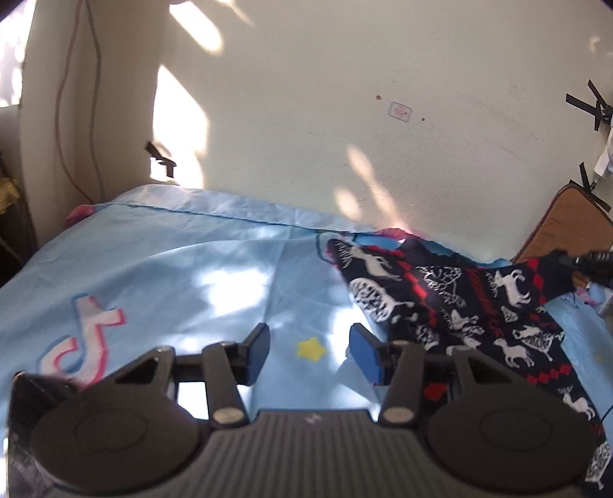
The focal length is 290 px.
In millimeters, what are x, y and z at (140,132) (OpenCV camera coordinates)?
(-281, -202, 402)

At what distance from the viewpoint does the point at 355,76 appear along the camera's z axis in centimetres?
35.8

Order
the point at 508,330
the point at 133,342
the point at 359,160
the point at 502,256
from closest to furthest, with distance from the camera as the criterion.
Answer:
1. the point at 133,342
2. the point at 508,330
3. the point at 359,160
4. the point at 502,256

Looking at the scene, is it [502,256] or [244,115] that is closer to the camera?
[244,115]

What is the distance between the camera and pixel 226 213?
0.41 metres

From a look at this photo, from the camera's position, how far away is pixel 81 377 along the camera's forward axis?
0.15 metres

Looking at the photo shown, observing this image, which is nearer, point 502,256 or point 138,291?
point 138,291

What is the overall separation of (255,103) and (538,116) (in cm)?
48.3

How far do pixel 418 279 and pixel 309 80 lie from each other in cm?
31.3

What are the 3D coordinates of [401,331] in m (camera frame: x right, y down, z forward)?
(0.087, 0.075, 0.247)

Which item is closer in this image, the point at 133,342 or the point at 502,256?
the point at 133,342

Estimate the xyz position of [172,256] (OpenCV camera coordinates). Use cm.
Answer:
(-14.4, 0.6, 28.7)

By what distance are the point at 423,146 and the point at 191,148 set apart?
1.204 ft

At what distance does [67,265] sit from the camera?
0.775 ft

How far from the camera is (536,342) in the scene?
0.29 metres

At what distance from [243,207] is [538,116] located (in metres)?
0.54

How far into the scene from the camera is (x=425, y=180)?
1.417ft

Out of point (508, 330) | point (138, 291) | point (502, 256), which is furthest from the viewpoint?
point (502, 256)

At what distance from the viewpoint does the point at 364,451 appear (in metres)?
0.05

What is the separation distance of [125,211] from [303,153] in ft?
0.91

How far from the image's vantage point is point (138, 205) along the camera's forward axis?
37.4cm

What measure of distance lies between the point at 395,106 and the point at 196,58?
310 mm

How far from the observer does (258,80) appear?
36.6 centimetres
